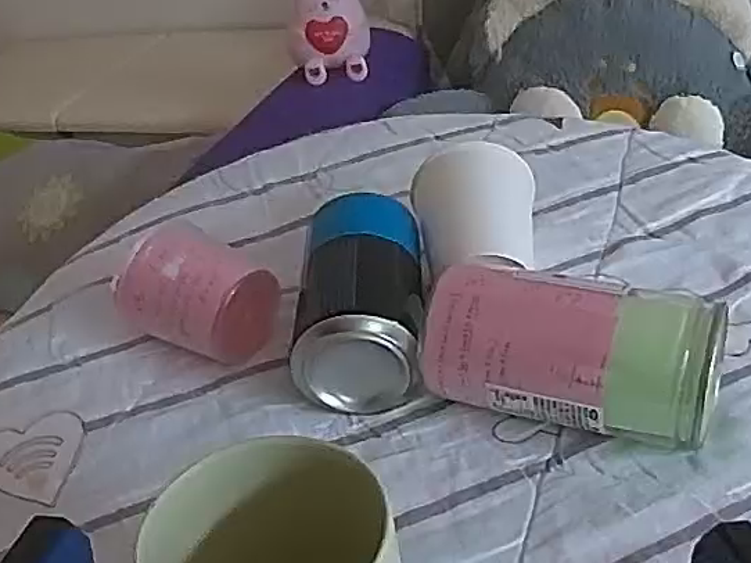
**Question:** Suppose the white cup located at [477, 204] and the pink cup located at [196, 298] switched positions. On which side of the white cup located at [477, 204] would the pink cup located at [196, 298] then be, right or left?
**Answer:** right

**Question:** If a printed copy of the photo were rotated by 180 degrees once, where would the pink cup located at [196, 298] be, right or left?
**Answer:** right

